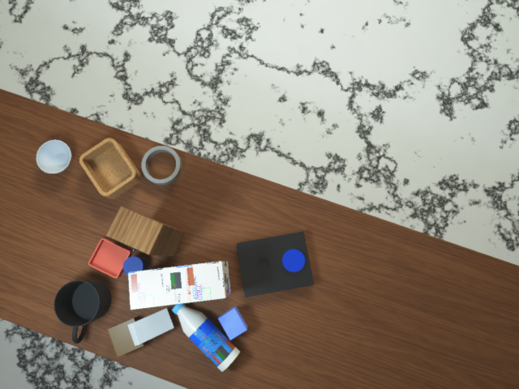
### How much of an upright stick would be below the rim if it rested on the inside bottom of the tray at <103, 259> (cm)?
1.5 cm

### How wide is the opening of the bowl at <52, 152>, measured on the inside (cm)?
8.1 cm

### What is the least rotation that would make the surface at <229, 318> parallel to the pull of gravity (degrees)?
89°

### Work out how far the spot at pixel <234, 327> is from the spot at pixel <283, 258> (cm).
19.1 cm

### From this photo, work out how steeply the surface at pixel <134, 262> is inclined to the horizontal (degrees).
0°

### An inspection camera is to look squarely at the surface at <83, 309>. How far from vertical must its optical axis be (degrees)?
0°

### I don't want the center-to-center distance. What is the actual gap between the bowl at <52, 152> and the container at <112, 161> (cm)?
2.6 cm

